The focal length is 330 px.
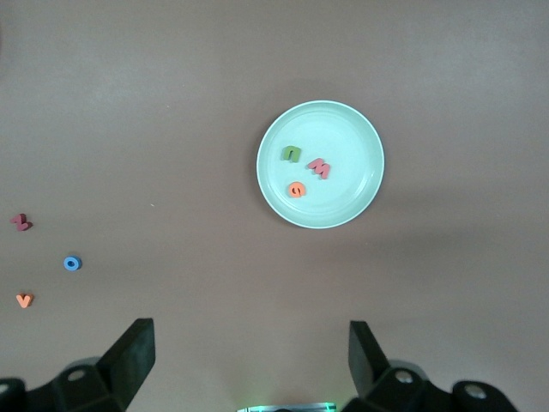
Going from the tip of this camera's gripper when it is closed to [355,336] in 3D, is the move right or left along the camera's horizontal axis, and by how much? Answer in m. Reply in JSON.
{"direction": "right", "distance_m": 0.043}

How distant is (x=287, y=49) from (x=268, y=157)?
0.16 meters

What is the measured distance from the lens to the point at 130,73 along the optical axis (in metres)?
0.50

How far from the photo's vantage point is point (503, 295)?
60.4 cm

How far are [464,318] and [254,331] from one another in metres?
0.39

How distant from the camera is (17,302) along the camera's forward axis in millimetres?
581

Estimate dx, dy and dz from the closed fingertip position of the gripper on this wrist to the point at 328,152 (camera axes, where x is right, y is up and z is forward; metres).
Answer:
(0.094, 0.147, 0.364)

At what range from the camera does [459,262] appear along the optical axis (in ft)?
1.92

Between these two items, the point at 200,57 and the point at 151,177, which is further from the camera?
the point at 151,177

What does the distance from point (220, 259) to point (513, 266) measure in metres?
0.52

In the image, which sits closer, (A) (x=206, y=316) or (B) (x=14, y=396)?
(B) (x=14, y=396)

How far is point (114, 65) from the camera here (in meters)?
0.49

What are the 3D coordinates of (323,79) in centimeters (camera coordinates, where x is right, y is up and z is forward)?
(7.2, 19.6, 50.7)

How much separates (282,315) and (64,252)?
0.39 m

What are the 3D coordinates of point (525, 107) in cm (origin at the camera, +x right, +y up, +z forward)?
(39.7, 15.9, 52.5)

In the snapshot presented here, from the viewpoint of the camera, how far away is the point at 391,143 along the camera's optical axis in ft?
1.75

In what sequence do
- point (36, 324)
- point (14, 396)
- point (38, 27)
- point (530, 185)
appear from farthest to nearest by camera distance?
point (36, 324), point (530, 185), point (38, 27), point (14, 396)

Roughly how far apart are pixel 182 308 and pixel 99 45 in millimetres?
444

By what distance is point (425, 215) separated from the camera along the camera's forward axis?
56.3 cm

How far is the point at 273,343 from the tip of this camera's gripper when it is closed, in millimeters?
491

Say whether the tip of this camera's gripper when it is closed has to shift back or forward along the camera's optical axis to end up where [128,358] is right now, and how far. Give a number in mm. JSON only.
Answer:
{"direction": "back", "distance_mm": 41}

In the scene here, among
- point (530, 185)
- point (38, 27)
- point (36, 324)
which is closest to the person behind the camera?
point (38, 27)

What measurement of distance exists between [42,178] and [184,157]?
234 mm

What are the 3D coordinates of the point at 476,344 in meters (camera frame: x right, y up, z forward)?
(0.381, -0.262, 0.627)

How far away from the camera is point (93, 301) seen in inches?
23.04

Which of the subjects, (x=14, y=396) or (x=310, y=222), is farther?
(x=310, y=222)

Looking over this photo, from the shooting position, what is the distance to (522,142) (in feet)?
1.76
